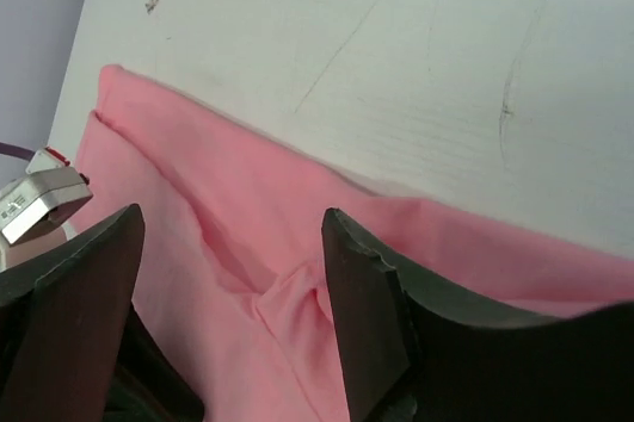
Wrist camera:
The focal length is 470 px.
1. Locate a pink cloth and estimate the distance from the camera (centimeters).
(264,278), 26.4 cm
